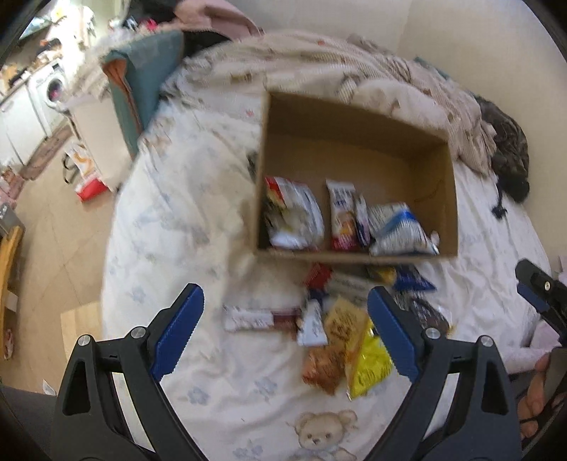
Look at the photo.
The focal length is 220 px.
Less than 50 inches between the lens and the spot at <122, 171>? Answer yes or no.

Yes.

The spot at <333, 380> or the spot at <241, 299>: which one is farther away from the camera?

spot at <241, 299>

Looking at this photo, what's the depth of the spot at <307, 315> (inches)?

8.9

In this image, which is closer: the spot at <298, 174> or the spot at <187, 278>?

spot at <187, 278>

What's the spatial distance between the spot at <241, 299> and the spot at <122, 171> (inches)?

33.3

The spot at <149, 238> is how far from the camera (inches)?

10.5

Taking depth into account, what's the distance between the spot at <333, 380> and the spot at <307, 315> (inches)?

3.3

